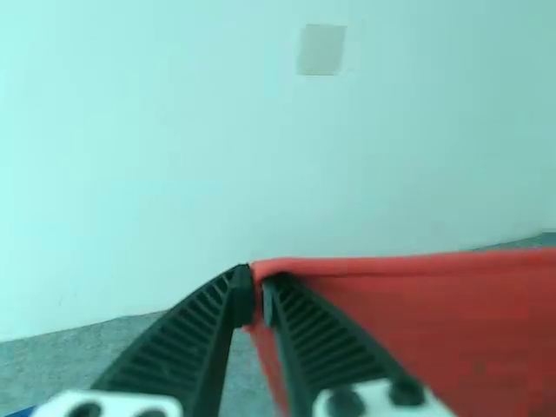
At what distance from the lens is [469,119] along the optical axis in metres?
0.595

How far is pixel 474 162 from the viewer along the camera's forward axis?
0.633 meters

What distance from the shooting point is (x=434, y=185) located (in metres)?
0.632

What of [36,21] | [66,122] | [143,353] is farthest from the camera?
[66,122]

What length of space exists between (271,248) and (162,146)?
0.224 metres

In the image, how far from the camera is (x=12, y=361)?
1.722ft

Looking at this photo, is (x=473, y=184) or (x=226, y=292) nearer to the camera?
(x=226, y=292)

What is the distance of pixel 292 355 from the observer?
0.296 feet

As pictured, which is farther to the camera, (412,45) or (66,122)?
(412,45)

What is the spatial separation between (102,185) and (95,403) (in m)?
0.479

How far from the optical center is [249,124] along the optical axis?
517 mm

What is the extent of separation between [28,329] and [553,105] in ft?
2.850

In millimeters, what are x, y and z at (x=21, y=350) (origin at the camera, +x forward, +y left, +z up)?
(542, 353, -195)

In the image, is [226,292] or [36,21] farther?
[36,21]

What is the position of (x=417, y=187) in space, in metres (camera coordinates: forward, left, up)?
(0.626, -0.224, 0.036)

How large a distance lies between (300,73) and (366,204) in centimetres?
23.0

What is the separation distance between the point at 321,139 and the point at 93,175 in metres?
0.304

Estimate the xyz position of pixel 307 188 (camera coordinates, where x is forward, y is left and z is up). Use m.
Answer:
(0.578, -0.045, 0.032)

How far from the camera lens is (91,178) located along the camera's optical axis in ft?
1.634

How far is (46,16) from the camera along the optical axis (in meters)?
0.415

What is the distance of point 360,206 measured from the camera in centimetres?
61.5

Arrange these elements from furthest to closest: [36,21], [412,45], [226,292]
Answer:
1. [412,45]
2. [36,21]
3. [226,292]

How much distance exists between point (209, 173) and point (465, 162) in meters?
0.403
